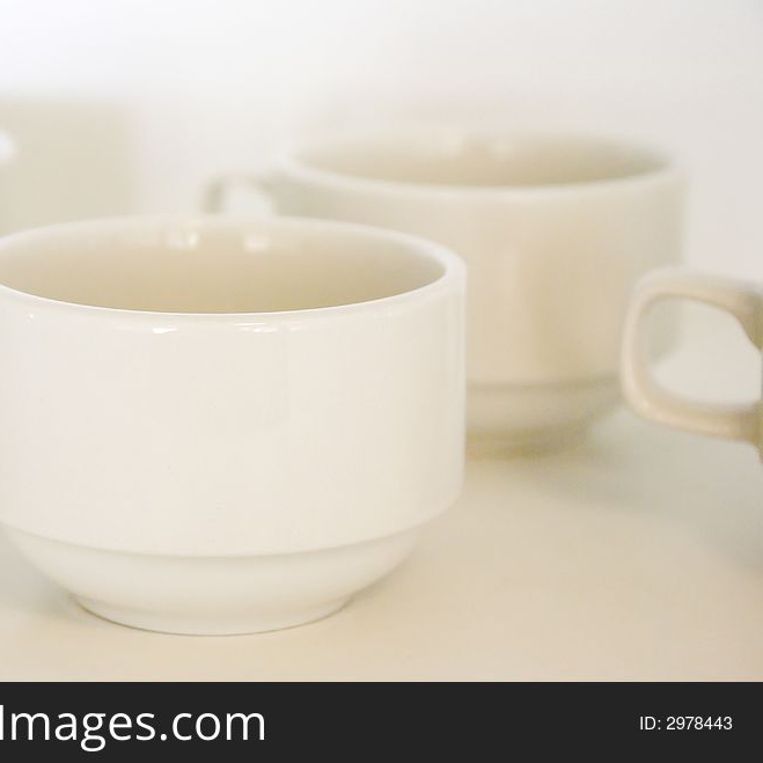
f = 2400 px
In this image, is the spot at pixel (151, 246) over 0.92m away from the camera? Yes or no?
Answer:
No
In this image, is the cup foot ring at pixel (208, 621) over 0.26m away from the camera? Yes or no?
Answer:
Yes
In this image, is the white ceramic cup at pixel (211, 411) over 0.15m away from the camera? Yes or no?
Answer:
Yes
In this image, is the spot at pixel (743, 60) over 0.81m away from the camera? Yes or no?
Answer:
No
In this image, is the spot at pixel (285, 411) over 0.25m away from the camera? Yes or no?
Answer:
Yes
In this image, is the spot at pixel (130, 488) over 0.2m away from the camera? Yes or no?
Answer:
Yes
